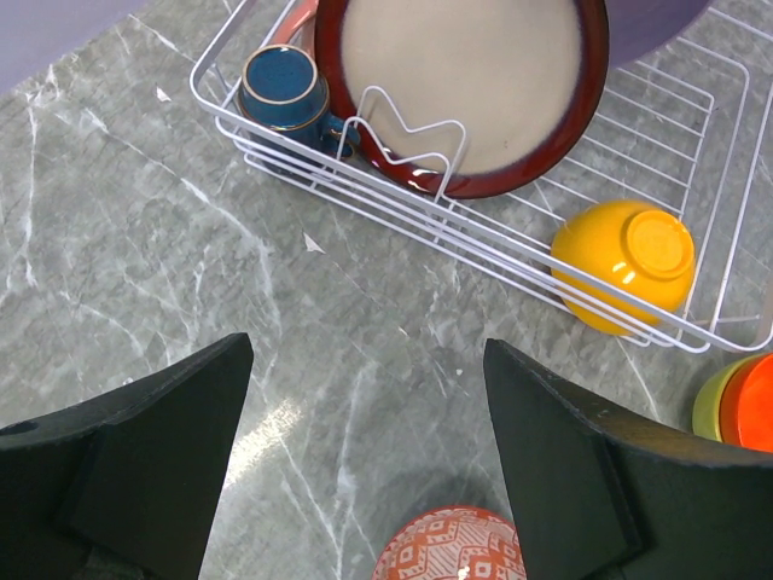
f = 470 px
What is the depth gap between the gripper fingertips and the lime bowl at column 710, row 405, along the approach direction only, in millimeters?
77
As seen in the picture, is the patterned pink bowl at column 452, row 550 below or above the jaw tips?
below
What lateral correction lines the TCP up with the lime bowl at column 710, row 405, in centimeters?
right by 24.5
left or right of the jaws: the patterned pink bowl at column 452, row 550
right
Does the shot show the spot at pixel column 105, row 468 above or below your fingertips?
below
